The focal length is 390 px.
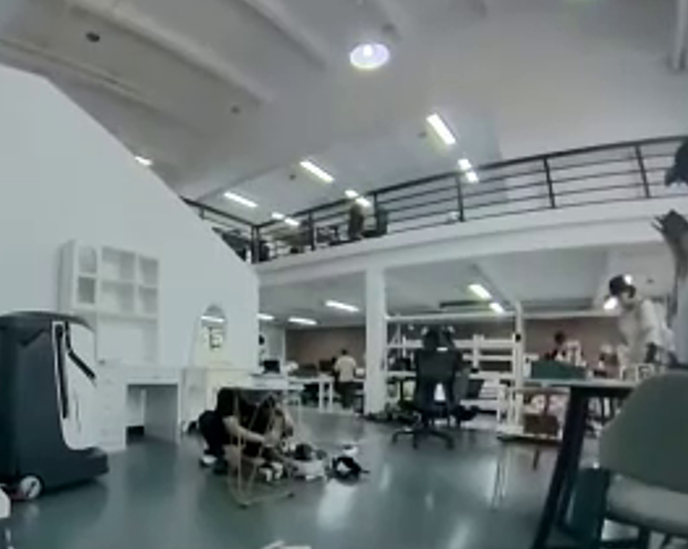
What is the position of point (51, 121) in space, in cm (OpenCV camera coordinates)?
(-254.5, -163.5, 304.8)

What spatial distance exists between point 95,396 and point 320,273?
5338mm

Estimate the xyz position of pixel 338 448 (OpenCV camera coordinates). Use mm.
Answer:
(29, 1640, 3680)

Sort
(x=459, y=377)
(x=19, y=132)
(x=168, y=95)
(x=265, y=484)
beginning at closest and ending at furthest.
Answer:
(x=265, y=484), (x=19, y=132), (x=459, y=377), (x=168, y=95)

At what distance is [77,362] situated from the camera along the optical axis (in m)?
1.81

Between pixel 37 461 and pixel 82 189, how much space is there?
106.83 inches

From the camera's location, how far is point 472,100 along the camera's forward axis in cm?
687.7

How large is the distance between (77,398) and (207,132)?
753.7cm

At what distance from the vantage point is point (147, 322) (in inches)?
140.31

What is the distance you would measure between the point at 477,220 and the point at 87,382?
5463 millimetres

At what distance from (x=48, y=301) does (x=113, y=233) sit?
3.364 feet

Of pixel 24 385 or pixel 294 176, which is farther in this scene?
pixel 294 176

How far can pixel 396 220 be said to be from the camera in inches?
286.58

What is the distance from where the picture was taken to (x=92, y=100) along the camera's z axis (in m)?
6.39

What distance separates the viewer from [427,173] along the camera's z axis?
9.95 m

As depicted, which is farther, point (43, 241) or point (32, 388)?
point (43, 241)

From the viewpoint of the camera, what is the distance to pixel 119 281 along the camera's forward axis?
3267mm

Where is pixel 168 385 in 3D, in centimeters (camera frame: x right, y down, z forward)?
(-163.0, 104.3, 342.8)

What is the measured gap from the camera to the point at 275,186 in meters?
9.91

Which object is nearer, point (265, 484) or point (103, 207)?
point (265, 484)

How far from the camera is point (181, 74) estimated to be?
22.151 ft

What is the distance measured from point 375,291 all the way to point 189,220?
320.1 cm

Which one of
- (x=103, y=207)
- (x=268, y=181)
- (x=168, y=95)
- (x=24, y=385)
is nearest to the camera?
(x=24, y=385)
